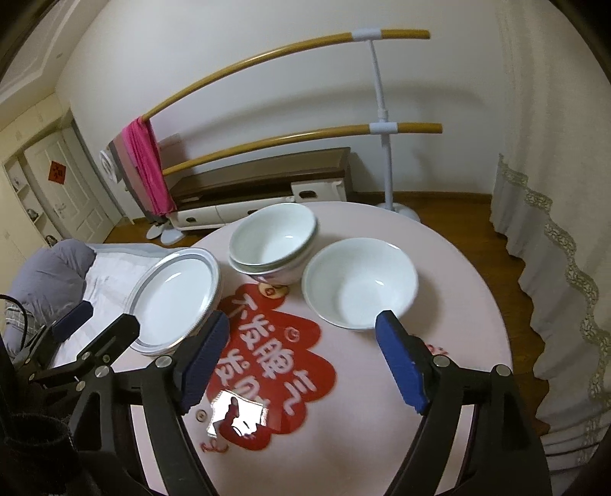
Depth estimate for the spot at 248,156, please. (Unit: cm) 159.7 centimeters.
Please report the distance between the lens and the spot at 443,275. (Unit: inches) 10.1 inches.
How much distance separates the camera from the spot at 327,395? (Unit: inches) 8.1 inches.
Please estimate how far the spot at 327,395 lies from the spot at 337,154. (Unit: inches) 51.8 inches.
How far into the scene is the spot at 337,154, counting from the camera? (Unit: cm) 129.1 centimeters.
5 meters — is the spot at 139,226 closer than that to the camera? Yes.
